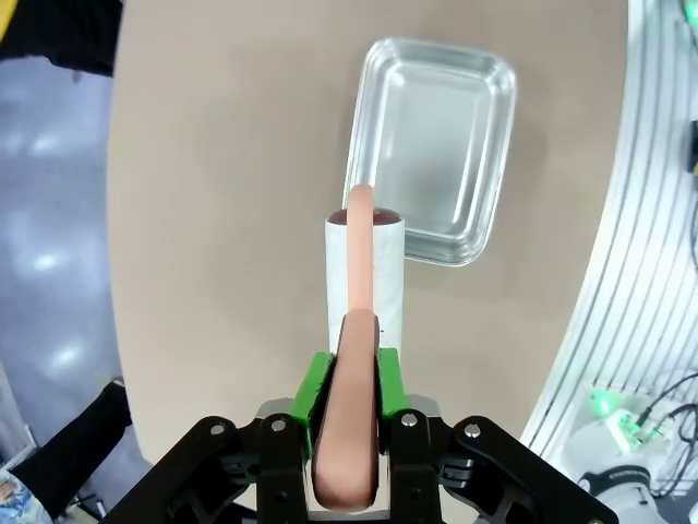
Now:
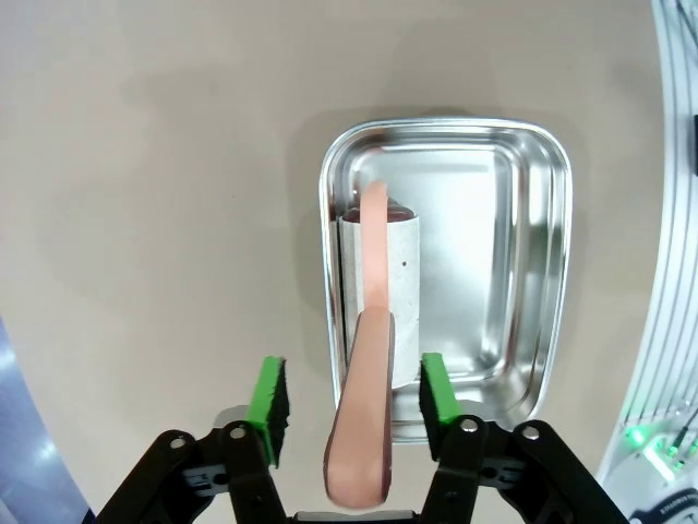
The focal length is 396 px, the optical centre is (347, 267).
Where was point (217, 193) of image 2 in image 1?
[300, 80]
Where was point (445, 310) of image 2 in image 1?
[431, 183]
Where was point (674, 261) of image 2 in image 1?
[654, 241]
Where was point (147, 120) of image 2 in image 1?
[265, 29]
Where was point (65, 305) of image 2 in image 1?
[168, 142]
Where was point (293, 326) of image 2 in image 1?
[328, 175]
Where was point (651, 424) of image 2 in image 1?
[619, 396]
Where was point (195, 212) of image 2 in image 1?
[283, 89]
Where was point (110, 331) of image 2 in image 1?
[198, 164]
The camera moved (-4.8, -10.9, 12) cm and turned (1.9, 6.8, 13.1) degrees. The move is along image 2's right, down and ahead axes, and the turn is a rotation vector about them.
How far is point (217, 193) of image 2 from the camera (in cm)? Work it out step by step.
In image 1: (300, 80)
Lens distortion: too large to triangulate
Estimated depth ≈ 24.5 cm
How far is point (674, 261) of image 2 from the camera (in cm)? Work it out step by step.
In image 1: (654, 241)
Lens distortion: too large to triangulate
Estimated depth ≈ 38.5 cm
